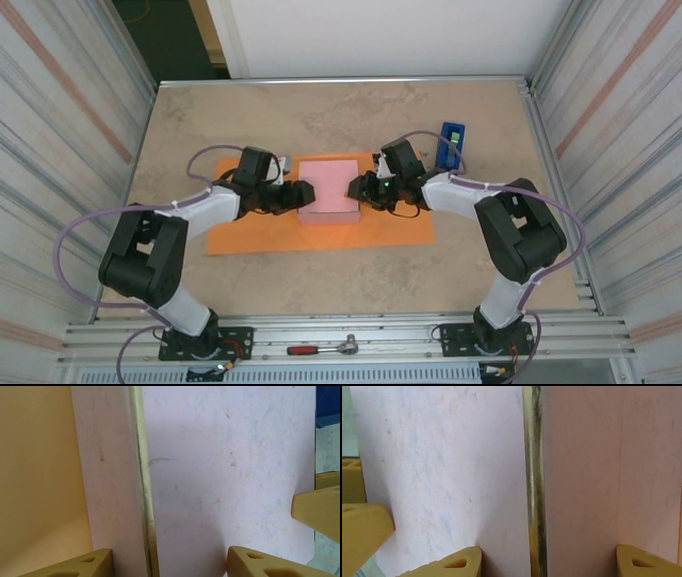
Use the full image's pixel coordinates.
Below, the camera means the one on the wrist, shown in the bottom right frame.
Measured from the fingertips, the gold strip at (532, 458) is 4.3 cm away.
